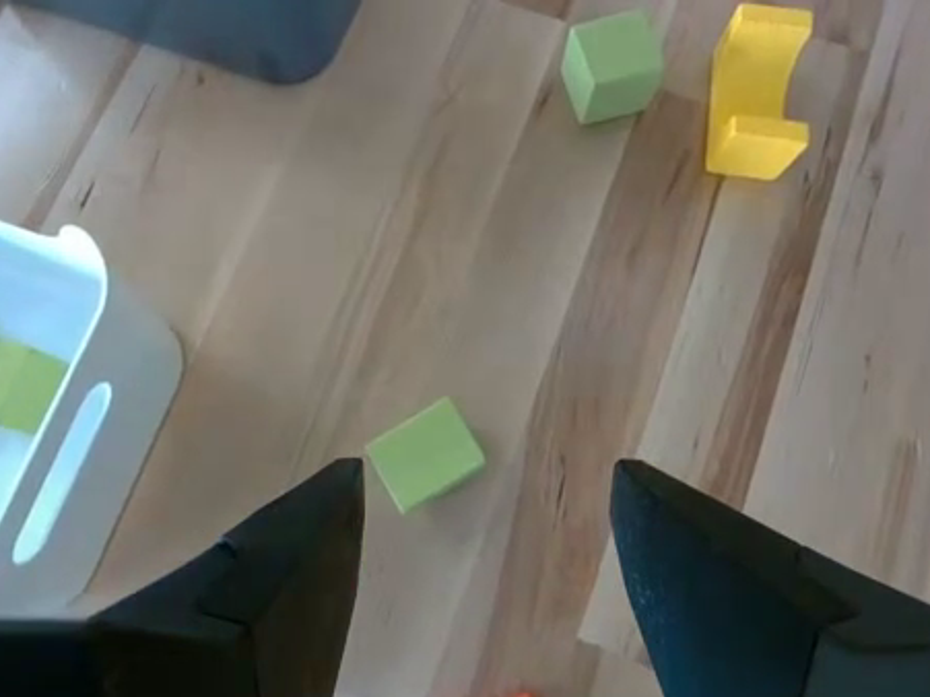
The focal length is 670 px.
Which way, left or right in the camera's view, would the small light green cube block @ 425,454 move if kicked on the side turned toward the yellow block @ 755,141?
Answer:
Left
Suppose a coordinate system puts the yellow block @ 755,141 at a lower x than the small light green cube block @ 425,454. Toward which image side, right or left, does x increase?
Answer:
Left
